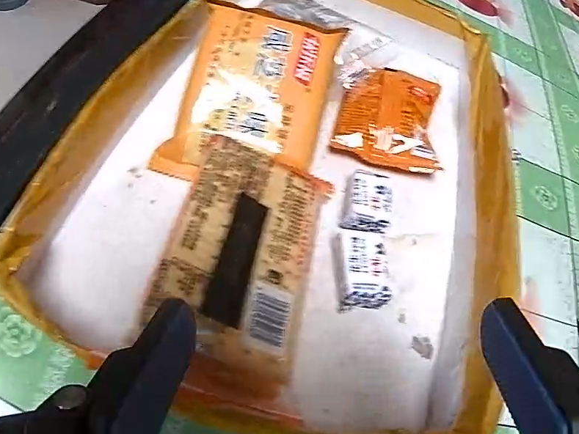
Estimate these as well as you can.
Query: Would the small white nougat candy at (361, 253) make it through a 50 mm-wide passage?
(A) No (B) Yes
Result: B
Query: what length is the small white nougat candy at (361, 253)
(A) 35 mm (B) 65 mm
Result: A
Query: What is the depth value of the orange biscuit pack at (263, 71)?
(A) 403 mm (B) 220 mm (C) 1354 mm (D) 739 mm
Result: B
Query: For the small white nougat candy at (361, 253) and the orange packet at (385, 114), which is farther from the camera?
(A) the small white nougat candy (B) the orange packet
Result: B
